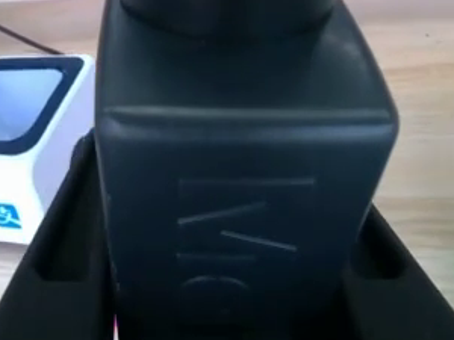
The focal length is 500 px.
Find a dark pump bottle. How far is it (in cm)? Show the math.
Location: (247, 120)
Endpoints: (97, 139), (394, 139)
Size in pixels = 394 - 97 = 297 px
True size ≈ 3.4 cm
Distance from the camera = focal length × true size / size in pixels = 500 × 3.4 / 297 = 5.7 cm
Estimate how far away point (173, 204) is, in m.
0.062
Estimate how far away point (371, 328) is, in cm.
7.1
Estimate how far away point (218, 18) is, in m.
0.061
